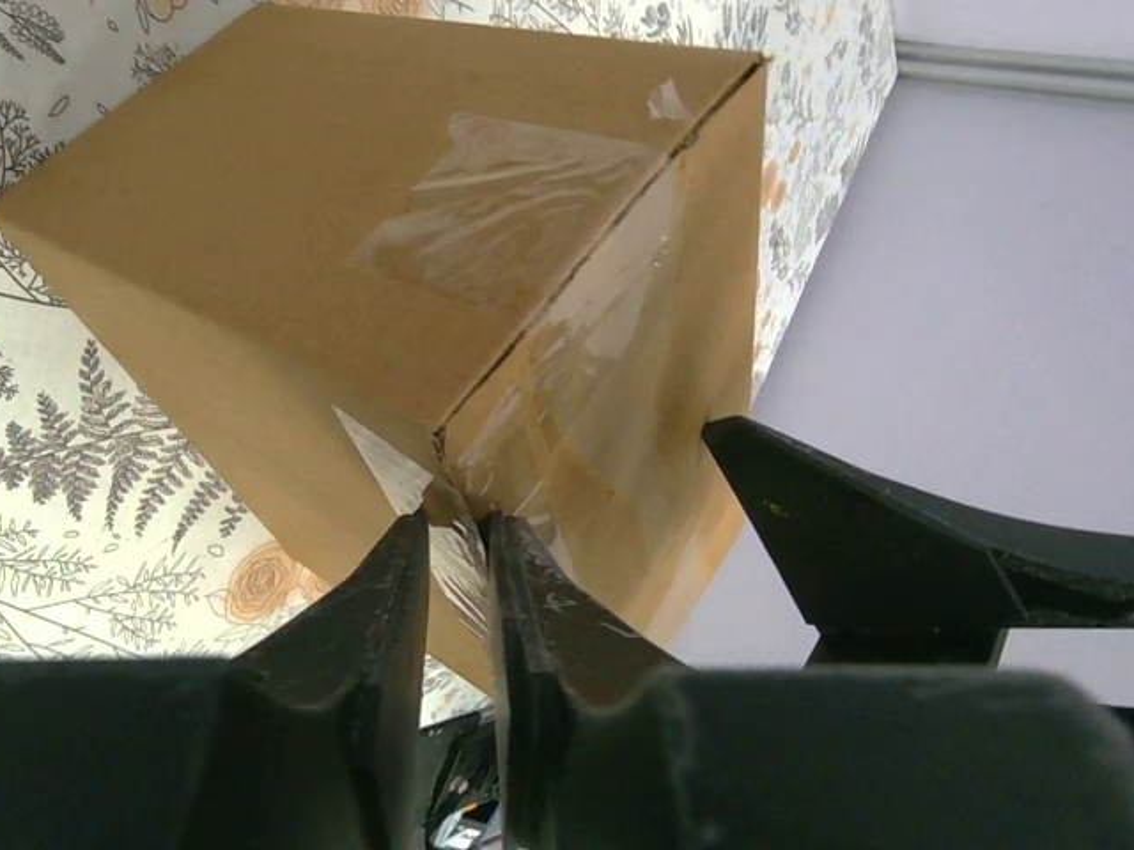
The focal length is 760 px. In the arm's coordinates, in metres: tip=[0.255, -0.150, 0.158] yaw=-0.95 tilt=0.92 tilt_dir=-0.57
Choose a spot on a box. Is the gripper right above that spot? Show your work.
Box: at (392, 238)
Where the gripper would land: (313, 446)
Error right in the image ~ 0.012 m
Error up in the image ~ 0.048 m
Image right, in the arm's axes = (cos(yaw), sin(yaw)) = (cos(-0.95), sin(-0.95)) = (0.582, -0.813)
Image up, in the arm's axes = (-sin(yaw), cos(yaw)) = (0.813, 0.582)
Move = error right * image right + error up * image up = 0.012 * (0.582, -0.813) + 0.048 * (0.813, 0.582) = (0.046, 0.018) m
Goal = tip + move = (0.255, -0.150) + (0.046, 0.018) = (0.301, -0.132) m
Length of the move = sqrt(0.046**2 + 0.018**2) = 0.049 m
Lined up (within 0.02 m)? 0.049 >= 0.02, so no
